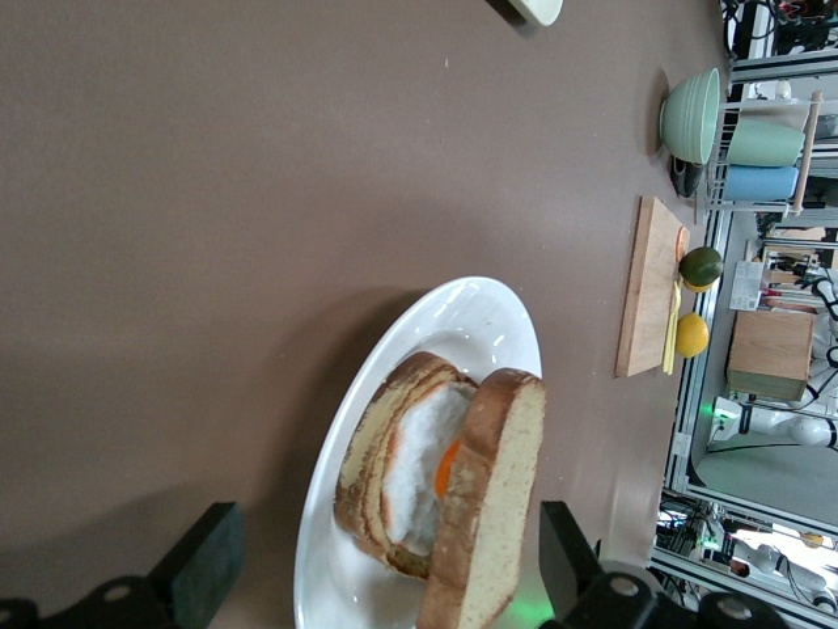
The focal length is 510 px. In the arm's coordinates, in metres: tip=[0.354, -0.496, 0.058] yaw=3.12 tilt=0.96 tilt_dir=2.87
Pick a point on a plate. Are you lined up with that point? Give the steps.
Plate: pixel (473, 321)
Going straight down, the gripper lands at: (314, 476)
Gap right in the image ≈ 0.136 m
Gap up in the image ≈ 0.022 m
Image right, in the arm's axes = (cos(yaw), sin(yaw)) = (cos(3.12), sin(3.12)) = (-1.000, 0.022)
Image up, in the arm's axes = (-sin(yaw), cos(yaw)) = (-0.022, -1.000)
Move = gap right × image right + gap up × image up = 0.136 × (-1.000, 0.022) + 0.022 × (-0.022, -1.000) = (-0.136, -0.019) m
Goal = tip + move = (0.354, -0.496) + (-0.136, -0.019) = (0.218, -0.515) m
Length of the move = √((-0.136)² + (-0.019)²) = 0.137 m
Lined up (within 0.02 m)? 0.137 ≥ 0.02, so no
